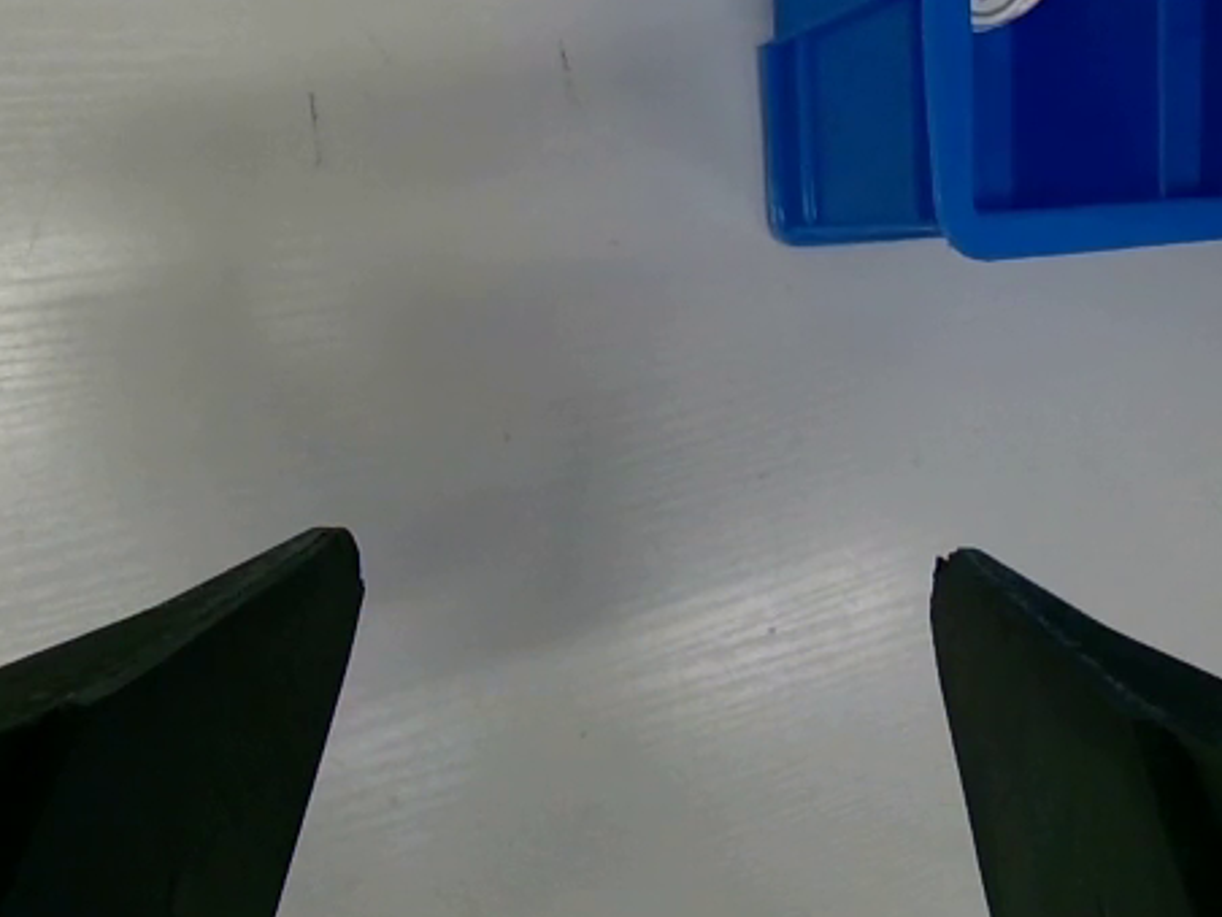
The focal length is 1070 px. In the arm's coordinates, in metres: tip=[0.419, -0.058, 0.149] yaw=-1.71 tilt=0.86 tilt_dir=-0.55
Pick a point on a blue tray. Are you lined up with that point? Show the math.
Blue tray: pixel (1212, 77)
Going straight down, the gripper lands at: (436, 456)
Offset right in the image ≈ 0.259 m
Offset up in the image ≈ 0.118 m
Image right, in the arm's axes = (cos(yaw), sin(yaw)) = (cos(-1.71), sin(-1.71)) = (-0.139, -0.990)
Image up, in the arm's axes = (-sin(yaw), cos(yaw)) = (0.990, -0.139)
Move = offset right * image right + offset up * image up = 0.259 * (-0.139, -0.990) + 0.118 * (0.990, -0.139) = (0.081, -0.273) m
Goal = tip + move = (0.419, -0.058) + (0.081, -0.273) = (0.500, -0.331) m
Length of the move = sqrt(0.081^2 + (-0.273)^2) = 0.285 m
Lined up (within 0.02 m)? 0.285 >= 0.02, so no
